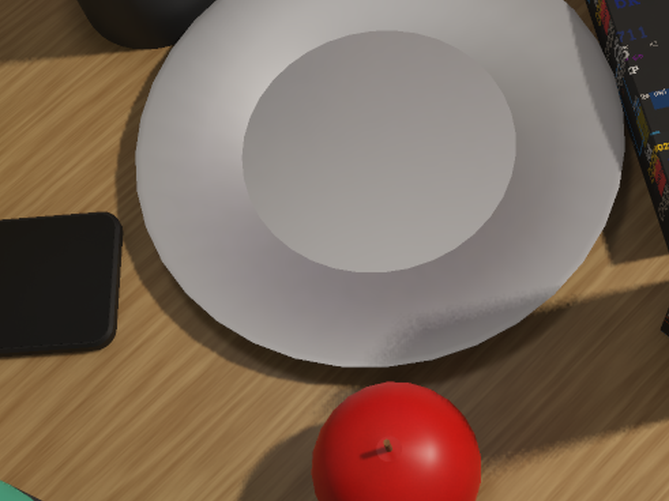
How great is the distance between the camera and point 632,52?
0.50 meters

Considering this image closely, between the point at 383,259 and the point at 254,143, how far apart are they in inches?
3.60

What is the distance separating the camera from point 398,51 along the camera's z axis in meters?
0.55

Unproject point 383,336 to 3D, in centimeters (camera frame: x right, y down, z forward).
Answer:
(2.2, 3.8, 48.3)

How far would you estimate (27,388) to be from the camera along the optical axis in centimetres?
51.2

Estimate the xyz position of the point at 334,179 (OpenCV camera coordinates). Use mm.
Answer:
(0, -35, 529)

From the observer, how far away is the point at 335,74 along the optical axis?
0.55m

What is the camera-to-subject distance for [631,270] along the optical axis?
1.622ft

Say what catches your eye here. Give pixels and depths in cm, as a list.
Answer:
- plate (380, 151): 53.2 cm

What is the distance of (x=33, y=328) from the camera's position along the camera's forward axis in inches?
20.28

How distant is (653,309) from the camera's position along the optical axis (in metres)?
0.48

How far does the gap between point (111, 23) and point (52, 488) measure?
0.766 ft

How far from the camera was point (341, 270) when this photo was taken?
51.0cm
